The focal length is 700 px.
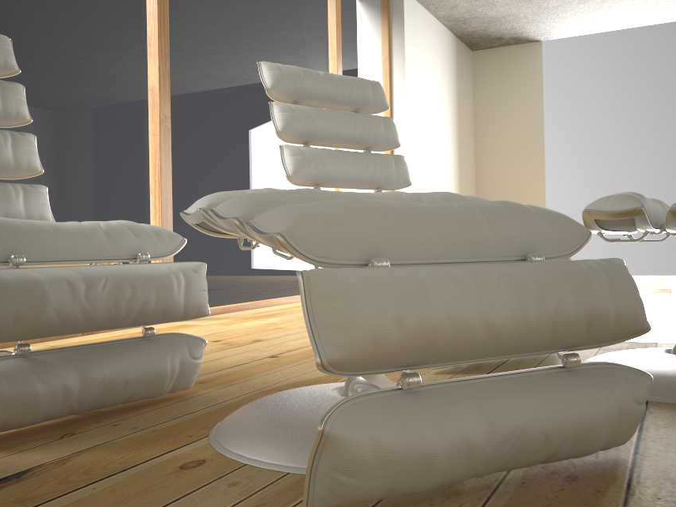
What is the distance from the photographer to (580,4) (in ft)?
20.3

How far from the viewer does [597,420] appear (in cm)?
97

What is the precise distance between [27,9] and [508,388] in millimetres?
2399

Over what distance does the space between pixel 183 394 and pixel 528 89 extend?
6560mm

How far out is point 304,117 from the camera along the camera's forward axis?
7.65ft

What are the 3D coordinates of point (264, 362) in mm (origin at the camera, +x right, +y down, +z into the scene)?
(-212, 315, 2033)

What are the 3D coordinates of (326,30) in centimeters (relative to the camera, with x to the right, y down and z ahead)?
(-8, -153, 479)

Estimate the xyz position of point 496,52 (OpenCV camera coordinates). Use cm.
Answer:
(170, -216, 751)

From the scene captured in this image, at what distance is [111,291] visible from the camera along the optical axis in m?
1.33

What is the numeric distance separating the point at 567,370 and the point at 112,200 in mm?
2358

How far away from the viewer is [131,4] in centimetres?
307

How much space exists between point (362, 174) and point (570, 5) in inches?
185

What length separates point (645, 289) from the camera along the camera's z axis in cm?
487

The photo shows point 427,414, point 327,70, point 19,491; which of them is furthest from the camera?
point 327,70

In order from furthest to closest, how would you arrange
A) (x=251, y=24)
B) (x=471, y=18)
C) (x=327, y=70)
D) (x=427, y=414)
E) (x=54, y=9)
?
(x=471, y=18), (x=327, y=70), (x=251, y=24), (x=54, y=9), (x=427, y=414)

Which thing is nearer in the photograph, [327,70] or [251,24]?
[251,24]

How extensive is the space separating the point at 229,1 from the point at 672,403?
10.3 feet

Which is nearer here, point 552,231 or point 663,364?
point 552,231

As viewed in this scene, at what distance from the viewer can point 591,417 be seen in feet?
3.19

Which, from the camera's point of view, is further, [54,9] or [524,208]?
[54,9]

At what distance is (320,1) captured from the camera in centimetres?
471

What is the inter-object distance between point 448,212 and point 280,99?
1484mm

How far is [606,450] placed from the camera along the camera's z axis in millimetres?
1104
